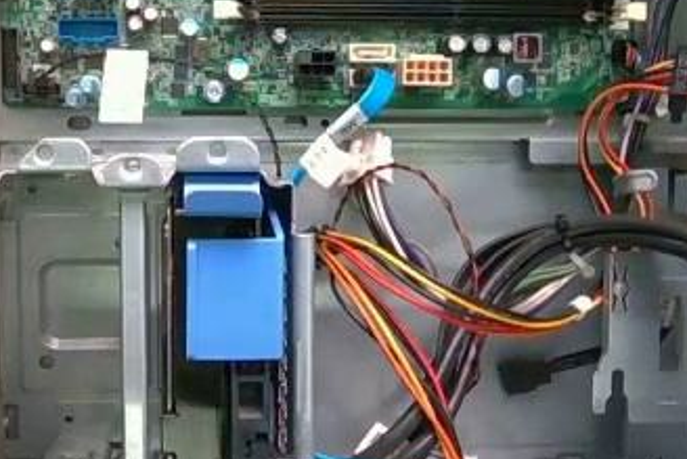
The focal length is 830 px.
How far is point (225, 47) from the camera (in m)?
0.311
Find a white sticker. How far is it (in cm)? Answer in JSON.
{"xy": [126, 66], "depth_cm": 25.6}
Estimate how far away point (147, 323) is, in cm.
18.1
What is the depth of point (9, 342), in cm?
32.8
